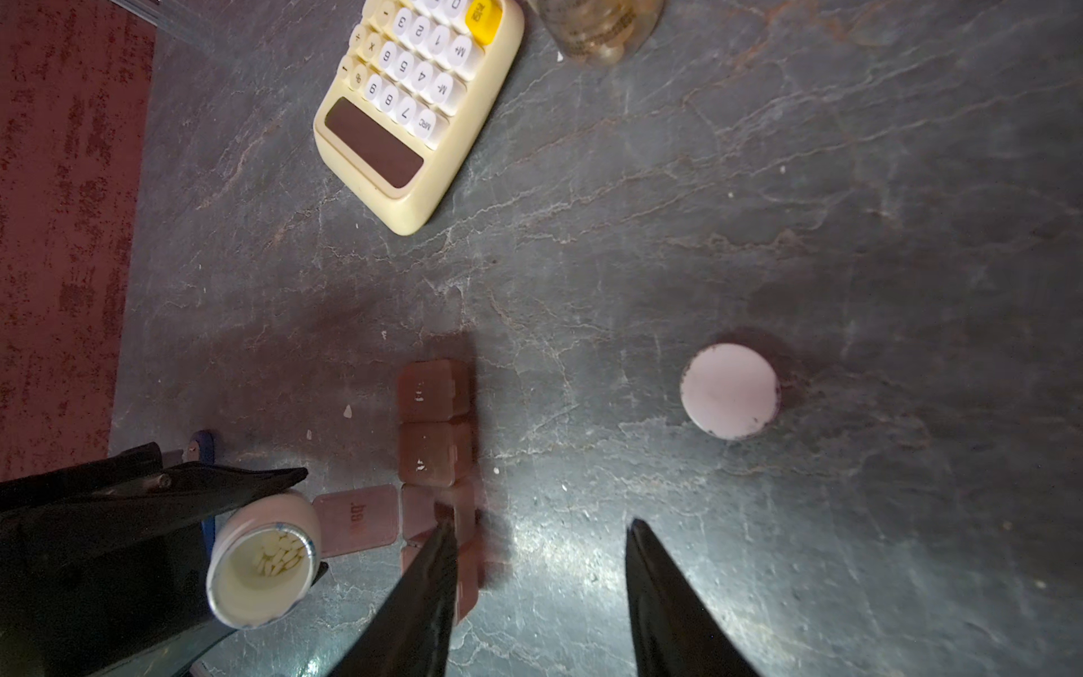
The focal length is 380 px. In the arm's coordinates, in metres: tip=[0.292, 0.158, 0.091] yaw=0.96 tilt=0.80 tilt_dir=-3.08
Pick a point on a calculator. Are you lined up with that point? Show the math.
Calculator: pixel (426, 62)
Going straight down, the gripper lands at: (631, 478)
Error right in the image ≈ -0.094 m
Error up in the image ≈ 0.199 m
Image right, in the arm's axes = (cos(yaw), sin(yaw)) = (cos(0.96), sin(0.96)) = (0.574, 0.819)
Image up, in the arm's axes = (-sin(yaw), cos(yaw)) = (-0.819, 0.574)
Move = error right × image right + error up × image up = -0.094 × (0.574, 0.819) + 0.199 × (-0.819, 0.574) = (-0.217, 0.037) m
Goal = tip + move = (0.292, 0.158) + (-0.217, 0.037) = (0.075, 0.195) m
Length of the move = √((-0.217)² + 0.037²) = 0.220 m
Lined up (within 0.02 m)? 0.220 ≥ 0.02, so no
